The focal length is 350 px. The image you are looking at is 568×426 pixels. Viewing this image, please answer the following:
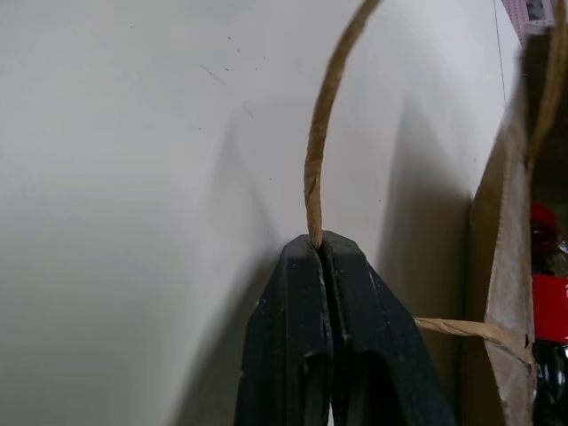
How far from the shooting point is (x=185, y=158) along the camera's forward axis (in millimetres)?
88

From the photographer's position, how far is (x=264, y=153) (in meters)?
0.107

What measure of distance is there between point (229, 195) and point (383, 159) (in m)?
0.087

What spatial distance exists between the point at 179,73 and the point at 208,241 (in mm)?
46

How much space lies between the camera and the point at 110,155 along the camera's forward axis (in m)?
0.076

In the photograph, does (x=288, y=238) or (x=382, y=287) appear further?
(x=288, y=238)

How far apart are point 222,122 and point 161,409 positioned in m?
0.072

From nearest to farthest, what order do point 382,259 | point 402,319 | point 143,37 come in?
point 402,319 → point 143,37 → point 382,259

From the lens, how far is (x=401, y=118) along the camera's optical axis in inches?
6.96

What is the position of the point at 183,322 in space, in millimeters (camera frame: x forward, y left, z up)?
(78, 22, -25)

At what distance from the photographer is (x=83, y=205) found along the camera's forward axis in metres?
0.071

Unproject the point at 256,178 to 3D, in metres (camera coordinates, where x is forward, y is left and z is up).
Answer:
(0.102, 0.007, 0.010)

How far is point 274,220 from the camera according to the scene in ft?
0.339

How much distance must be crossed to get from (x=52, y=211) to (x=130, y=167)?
0.018m

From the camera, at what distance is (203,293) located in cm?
8.3

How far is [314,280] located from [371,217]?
0.074 m

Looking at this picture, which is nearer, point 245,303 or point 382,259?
point 245,303

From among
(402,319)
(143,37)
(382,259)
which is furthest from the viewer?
(382,259)

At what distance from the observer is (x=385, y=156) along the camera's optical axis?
15.6 centimetres

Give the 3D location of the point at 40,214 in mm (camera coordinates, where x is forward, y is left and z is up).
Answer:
(67, 46, 0)

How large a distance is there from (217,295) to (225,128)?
0.046 m

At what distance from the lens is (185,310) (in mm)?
79
